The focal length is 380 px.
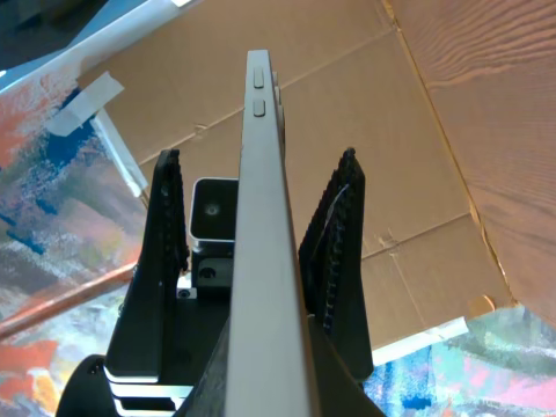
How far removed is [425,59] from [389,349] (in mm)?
587

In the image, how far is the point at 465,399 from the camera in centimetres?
85.2

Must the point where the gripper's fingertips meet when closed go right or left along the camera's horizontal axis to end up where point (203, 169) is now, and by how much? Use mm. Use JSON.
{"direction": "left", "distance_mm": 145}

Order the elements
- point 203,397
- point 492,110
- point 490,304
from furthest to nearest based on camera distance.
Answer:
point 490,304 > point 492,110 > point 203,397

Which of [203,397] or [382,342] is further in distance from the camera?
[382,342]

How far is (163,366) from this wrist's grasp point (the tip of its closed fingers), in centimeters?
5.1

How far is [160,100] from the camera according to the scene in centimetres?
72.3

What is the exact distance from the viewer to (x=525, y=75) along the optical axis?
1.334ft

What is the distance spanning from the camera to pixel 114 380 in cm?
12.4

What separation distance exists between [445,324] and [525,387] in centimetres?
23.3

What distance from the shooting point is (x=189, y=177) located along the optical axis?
75.4 centimetres

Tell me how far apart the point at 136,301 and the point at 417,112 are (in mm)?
694

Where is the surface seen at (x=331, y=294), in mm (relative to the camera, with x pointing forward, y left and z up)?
(130, -18, -29)

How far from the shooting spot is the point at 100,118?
739 millimetres

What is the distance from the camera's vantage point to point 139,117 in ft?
2.40

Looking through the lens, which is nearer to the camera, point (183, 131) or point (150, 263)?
point (150, 263)

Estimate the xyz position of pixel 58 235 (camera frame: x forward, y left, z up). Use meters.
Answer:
(0.797, 0.481, -0.060)

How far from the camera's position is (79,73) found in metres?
0.72

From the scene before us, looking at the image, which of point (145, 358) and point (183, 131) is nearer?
point (145, 358)

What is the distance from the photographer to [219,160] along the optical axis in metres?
0.74

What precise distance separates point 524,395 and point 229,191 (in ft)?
3.06

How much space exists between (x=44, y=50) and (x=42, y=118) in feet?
0.44

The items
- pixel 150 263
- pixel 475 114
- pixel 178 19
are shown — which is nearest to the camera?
pixel 150 263

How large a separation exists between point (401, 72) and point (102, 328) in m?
0.82

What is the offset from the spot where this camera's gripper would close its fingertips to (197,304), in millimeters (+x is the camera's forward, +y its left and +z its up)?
(73, 31, -9)

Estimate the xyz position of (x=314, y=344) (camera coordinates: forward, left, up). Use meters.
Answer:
(0.078, -0.007, -0.028)

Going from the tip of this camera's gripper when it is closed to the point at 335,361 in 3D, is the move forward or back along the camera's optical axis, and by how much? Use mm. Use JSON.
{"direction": "back", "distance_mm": 22}
